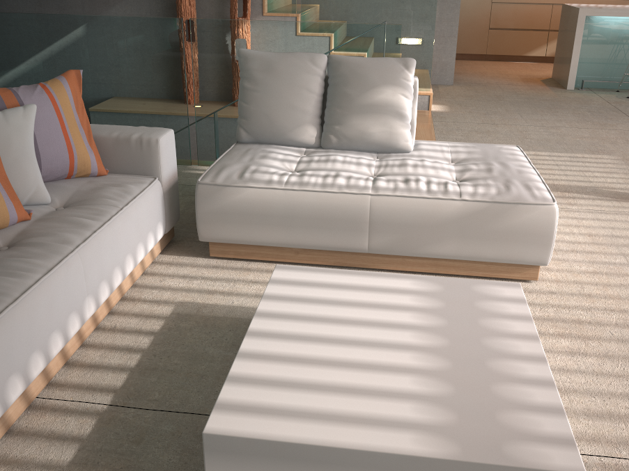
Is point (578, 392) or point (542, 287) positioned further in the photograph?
point (542, 287)

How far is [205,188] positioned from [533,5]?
24.2 feet

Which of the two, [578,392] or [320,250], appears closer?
[578,392]

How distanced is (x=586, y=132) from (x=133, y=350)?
171 inches

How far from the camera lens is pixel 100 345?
2.29 metres

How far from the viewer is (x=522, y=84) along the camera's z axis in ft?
23.5

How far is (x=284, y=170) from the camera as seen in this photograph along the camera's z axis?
294 cm

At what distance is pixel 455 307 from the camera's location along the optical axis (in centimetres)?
207

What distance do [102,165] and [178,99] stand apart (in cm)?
141

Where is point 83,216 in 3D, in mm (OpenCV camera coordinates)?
(-876, -73, 2347)

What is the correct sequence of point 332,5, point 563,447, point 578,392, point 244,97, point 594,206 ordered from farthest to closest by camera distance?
1. point 332,5
2. point 594,206
3. point 244,97
4. point 578,392
5. point 563,447

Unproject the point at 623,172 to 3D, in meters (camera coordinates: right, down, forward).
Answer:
(2.13, -0.44, 4.20)

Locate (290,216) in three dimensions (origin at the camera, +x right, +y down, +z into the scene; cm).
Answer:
(-10, -8, 273)

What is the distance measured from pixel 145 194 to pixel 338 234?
86cm

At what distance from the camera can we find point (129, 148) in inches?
109

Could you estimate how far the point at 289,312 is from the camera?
204cm

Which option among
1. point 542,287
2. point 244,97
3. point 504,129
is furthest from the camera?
point 504,129

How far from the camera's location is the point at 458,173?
291 cm

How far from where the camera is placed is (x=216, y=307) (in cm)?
254

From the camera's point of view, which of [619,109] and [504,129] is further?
[619,109]

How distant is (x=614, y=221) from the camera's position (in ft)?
11.1

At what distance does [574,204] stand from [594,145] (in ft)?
4.83

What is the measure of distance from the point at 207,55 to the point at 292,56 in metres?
0.92
